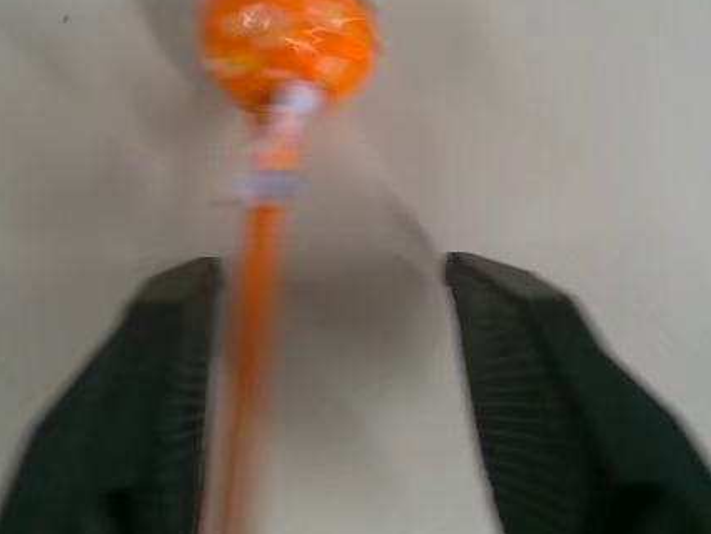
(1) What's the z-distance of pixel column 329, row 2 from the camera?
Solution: The picture puts pixel column 329, row 2 at a depth of 0.09 m.
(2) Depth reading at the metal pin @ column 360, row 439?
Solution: I can't tell, because I don't see any metal pin.
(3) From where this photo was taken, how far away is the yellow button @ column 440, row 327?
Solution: No yellow button in view, so I can't say.
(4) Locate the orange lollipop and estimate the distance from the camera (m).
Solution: column 286, row 29, 0.09 m
